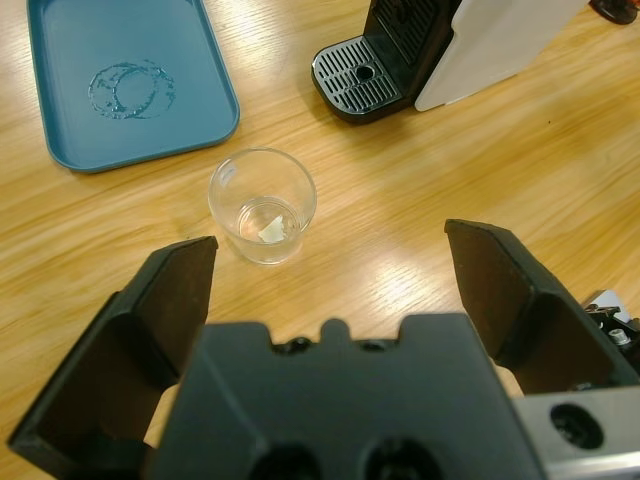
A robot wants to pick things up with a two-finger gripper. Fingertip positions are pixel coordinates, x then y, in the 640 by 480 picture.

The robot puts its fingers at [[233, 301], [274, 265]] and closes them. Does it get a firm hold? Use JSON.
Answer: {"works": false, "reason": "finger_hits_object"}

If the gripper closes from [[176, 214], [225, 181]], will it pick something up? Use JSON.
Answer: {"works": false, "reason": "finger_hits_object"}

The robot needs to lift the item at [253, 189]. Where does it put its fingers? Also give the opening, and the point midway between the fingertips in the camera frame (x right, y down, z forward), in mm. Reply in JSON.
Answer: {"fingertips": [[207, 212], [317, 228]], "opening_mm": 90, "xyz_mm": [-52, -32, 246]}

